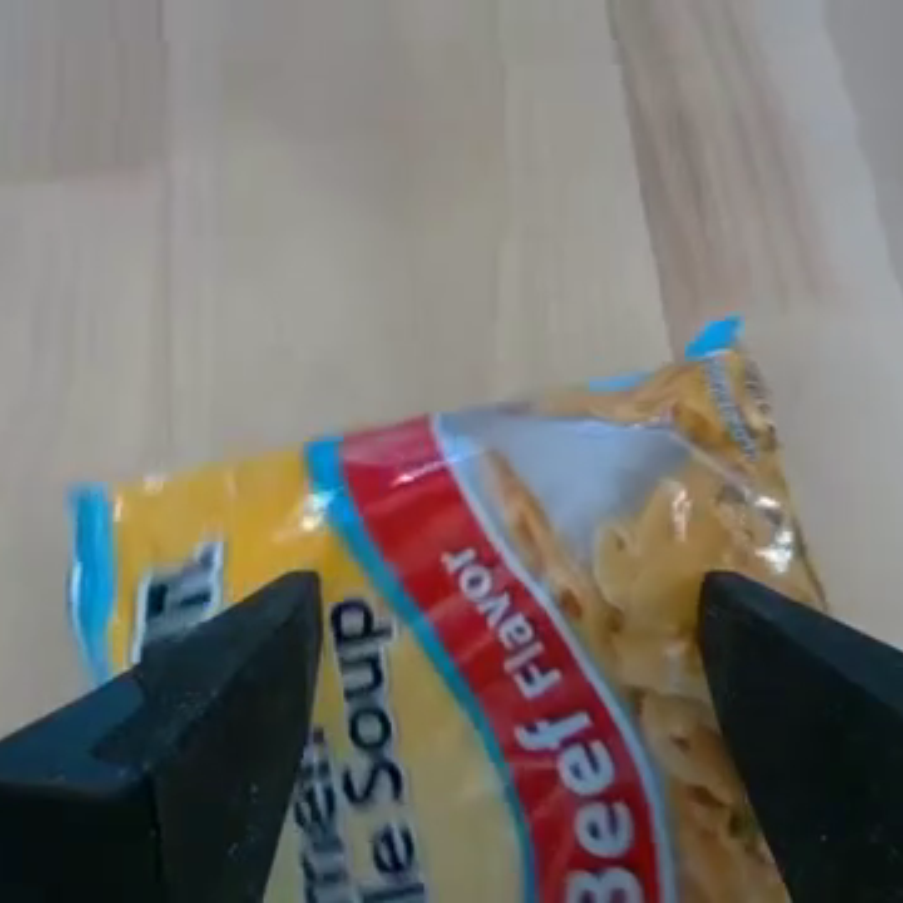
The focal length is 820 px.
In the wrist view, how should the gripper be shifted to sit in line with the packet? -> 1 mm to the right and 6 mm up in the gripper frame.
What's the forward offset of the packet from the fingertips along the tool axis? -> 10 mm from the fingertips.
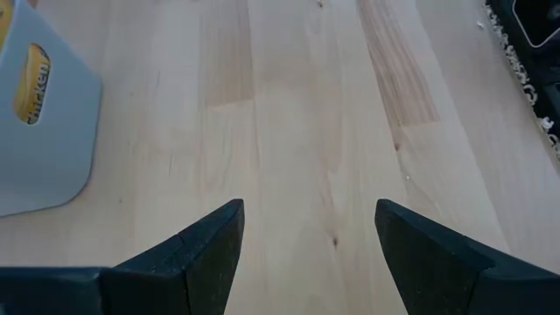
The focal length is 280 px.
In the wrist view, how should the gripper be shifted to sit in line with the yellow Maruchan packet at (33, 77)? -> 169 mm to the left and 44 mm up in the gripper frame.
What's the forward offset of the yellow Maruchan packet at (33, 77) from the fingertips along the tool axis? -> 89 mm from the fingertips.
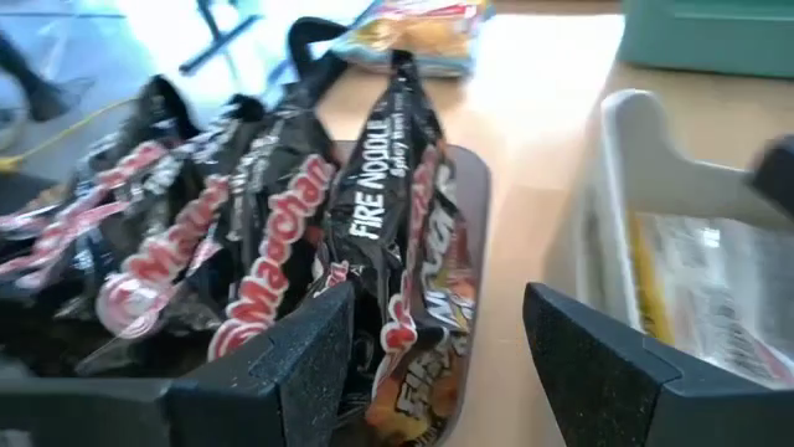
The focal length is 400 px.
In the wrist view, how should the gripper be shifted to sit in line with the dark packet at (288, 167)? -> 56 mm to the left and 23 mm up in the gripper frame.
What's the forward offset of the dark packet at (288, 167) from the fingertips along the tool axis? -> 66 mm from the fingertips.
